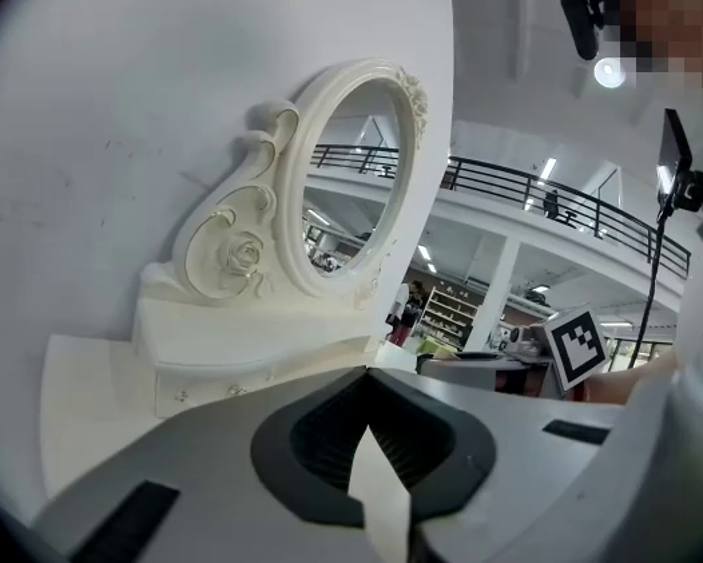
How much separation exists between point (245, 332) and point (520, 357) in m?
0.346

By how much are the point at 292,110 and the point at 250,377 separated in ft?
1.235

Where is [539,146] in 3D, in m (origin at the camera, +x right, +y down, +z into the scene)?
(4.040, -2.889, 2.727)

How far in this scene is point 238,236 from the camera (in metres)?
0.279

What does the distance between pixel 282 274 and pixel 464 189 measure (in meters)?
3.774

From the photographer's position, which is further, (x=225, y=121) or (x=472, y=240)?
(x=472, y=240)

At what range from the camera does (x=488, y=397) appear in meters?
0.066

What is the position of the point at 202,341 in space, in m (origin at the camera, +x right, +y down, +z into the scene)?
(-0.172, 0.071, 0.205)

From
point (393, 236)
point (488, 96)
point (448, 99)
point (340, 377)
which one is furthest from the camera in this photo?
point (488, 96)

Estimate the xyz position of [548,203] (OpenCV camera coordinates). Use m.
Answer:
(3.421, -1.302, 2.418)

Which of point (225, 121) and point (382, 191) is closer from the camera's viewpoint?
point (225, 121)

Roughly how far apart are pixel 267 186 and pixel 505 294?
3114mm

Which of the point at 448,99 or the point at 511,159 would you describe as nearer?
the point at 448,99

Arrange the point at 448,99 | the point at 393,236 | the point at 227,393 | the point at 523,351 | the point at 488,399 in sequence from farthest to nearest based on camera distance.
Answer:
the point at 448,99
the point at 393,236
the point at 227,393
the point at 523,351
the point at 488,399

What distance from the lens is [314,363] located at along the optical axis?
46.8 cm

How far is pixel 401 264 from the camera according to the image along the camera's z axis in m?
1.092

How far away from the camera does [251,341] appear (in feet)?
0.866

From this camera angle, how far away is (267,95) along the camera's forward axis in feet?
0.790

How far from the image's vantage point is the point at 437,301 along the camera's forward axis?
5.454m

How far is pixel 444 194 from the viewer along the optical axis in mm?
2857

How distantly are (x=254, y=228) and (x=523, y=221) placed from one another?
3420 mm

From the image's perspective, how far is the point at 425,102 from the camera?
47.7 centimetres

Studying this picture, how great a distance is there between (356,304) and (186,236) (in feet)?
1.854
